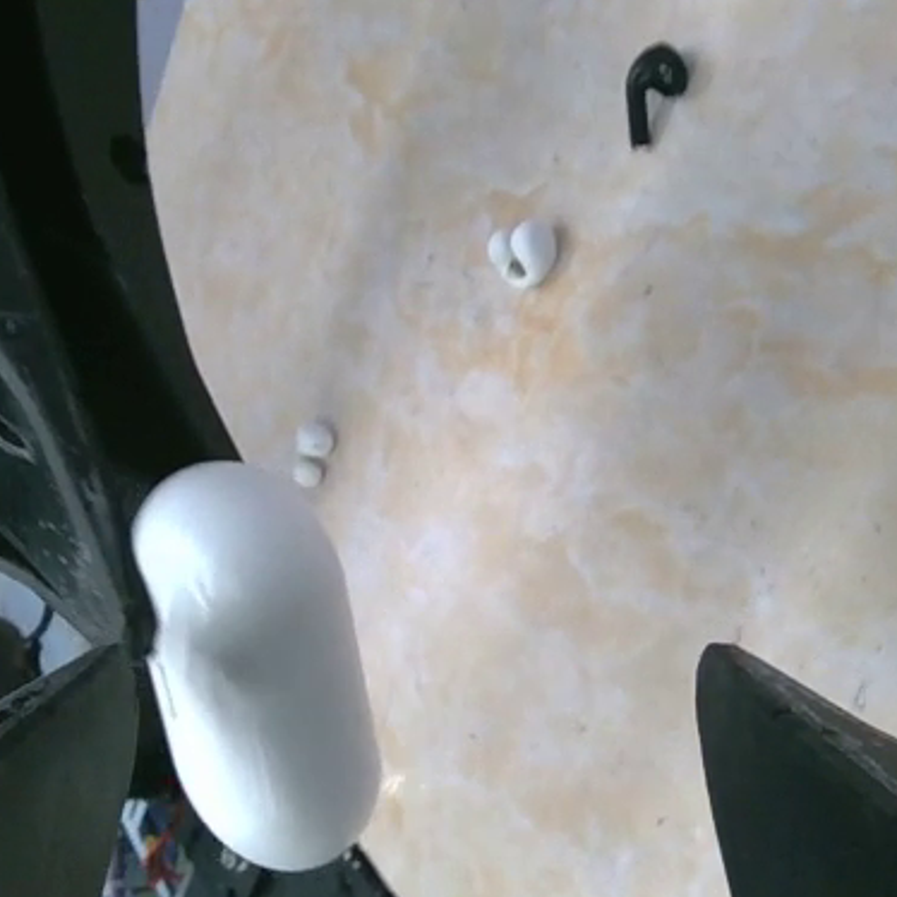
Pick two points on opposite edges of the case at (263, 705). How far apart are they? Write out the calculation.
Actual size ≈ 6.6 cm
Endpoints: (212, 463), (299, 871)
Size in pixels = √((299 - 212)² + (871 - 463)²) = 417 px
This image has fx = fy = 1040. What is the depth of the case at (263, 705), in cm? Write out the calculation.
Distance from the camera = focal length × actual size / size in pixels = 1040 × 6.6 / 417 = 16.5 cm
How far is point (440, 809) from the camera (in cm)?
38.8
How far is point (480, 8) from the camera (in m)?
0.40
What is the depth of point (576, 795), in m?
0.34
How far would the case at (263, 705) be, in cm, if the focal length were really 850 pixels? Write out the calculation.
Distance from the camera = focal length × actual size / size in pixels = 850 × 6.6 / 417 = 13.5 cm
